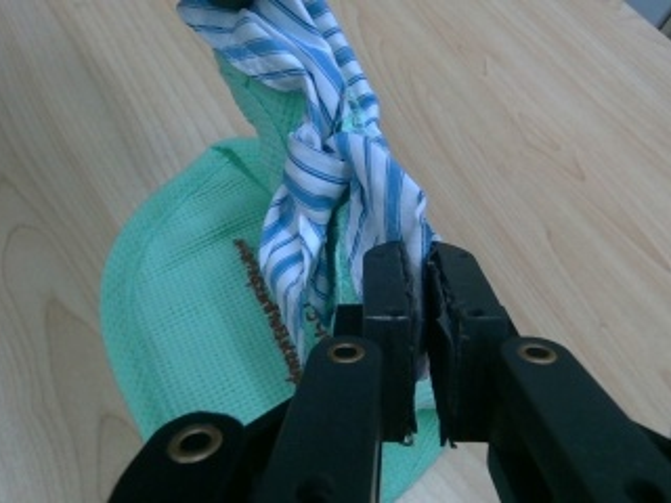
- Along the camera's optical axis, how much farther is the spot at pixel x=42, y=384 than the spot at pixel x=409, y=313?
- 11.4 centimeters
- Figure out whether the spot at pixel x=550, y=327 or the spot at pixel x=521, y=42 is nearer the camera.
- the spot at pixel x=550, y=327
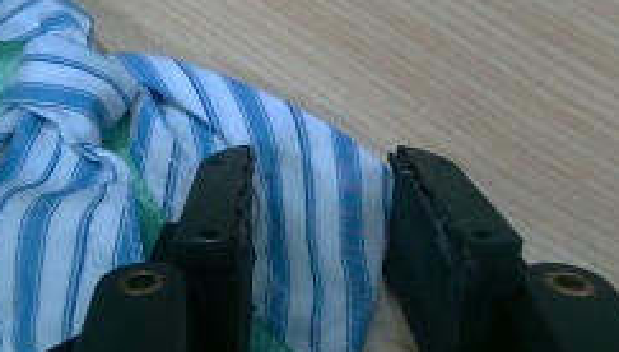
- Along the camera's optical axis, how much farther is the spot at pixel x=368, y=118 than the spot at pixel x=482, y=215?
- 4.8 centimeters
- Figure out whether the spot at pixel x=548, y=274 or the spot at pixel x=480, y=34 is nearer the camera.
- the spot at pixel x=548, y=274
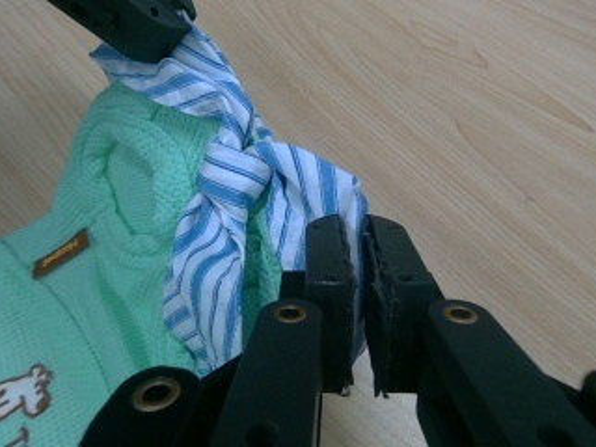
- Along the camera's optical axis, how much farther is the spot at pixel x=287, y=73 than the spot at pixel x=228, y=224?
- 15.0 centimeters
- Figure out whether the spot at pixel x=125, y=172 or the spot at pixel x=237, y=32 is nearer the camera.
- the spot at pixel x=125, y=172
